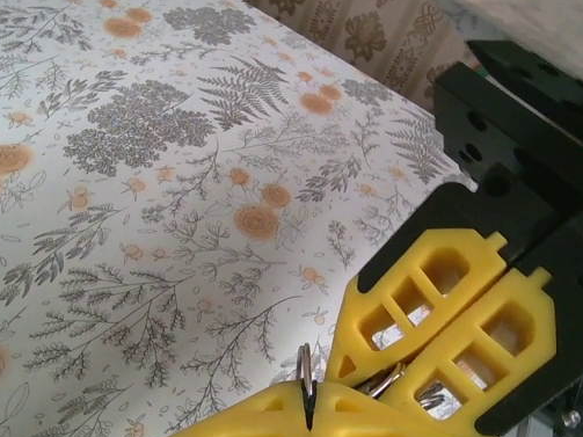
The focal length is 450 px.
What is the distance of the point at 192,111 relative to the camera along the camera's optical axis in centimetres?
46.9

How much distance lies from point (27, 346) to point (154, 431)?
94 millimetres

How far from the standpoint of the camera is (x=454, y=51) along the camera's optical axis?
2.038 feet

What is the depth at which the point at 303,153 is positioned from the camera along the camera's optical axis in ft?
1.57

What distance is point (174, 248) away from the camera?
0.35 m

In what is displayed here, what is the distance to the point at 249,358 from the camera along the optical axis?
311mm

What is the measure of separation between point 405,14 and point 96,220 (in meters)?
0.50

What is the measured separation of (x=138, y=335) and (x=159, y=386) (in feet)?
0.12

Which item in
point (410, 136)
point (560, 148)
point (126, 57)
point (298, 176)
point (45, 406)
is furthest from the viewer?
point (410, 136)

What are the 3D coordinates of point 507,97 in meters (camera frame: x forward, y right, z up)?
(0.115, 0.055, 0.031)

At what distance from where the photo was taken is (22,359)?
0.876 ft

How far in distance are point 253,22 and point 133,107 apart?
0.890 feet

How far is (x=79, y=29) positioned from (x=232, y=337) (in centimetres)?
39.2

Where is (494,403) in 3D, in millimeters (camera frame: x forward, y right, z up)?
(99, 46, -42)

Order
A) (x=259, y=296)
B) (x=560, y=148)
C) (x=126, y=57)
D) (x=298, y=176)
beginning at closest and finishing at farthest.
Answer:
(x=560, y=148) → (x=259, y=296) → (x=298, y=176) → (x=126, y=57)

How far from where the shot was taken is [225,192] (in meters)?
0.41

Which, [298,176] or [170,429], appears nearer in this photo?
[170,429]

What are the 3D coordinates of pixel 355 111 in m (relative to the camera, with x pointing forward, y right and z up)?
(0.567, 0.080, 0.132)

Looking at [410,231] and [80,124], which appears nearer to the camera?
[410,231]

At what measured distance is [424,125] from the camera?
599 mm

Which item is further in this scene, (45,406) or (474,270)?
(45,406)

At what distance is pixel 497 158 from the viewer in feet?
0.40

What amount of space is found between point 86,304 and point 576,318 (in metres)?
0.29
